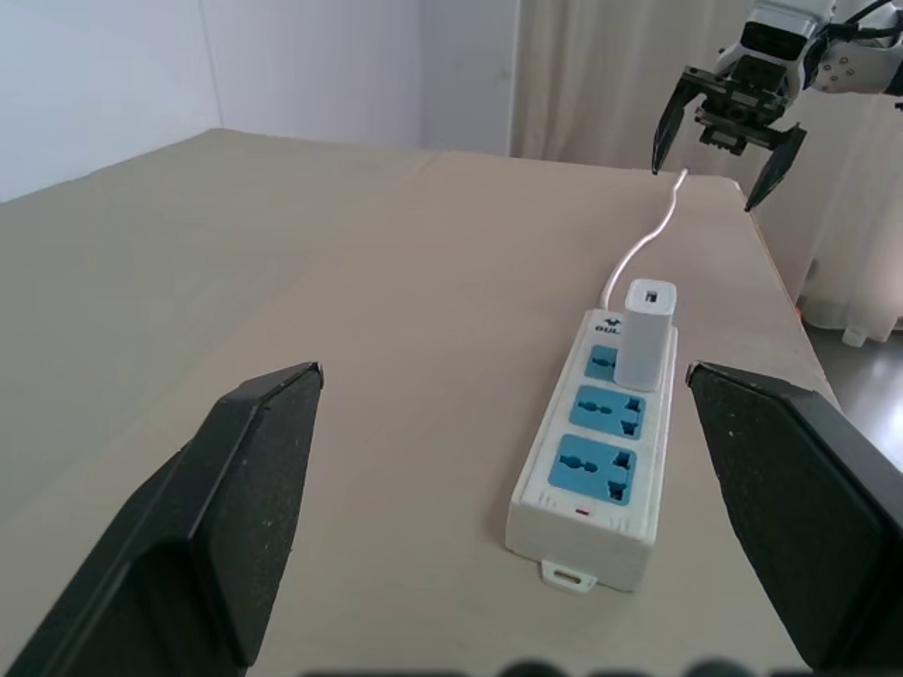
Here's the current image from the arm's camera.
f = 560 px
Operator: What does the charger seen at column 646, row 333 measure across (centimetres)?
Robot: 2.2 cm
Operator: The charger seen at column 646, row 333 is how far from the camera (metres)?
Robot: 0.271 m
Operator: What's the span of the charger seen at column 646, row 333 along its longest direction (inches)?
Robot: 2.2 in
